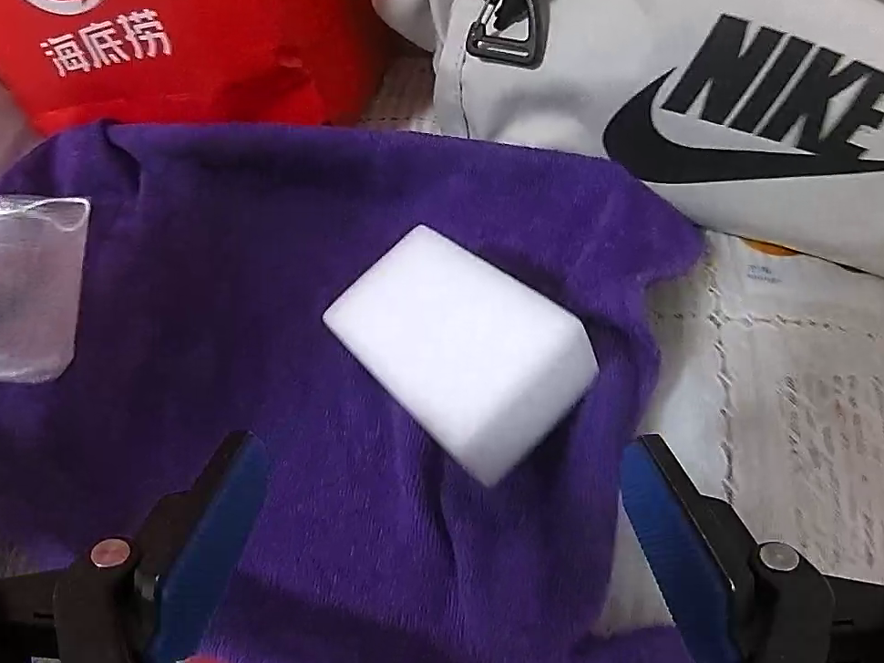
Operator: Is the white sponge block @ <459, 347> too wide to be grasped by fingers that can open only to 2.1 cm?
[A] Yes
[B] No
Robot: [A] Yes
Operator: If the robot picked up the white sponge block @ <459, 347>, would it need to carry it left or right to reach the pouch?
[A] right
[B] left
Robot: [B] left
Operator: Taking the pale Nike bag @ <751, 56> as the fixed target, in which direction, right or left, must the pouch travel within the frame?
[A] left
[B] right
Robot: [B] right
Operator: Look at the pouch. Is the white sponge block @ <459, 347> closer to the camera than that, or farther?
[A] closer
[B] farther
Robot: [A] closer
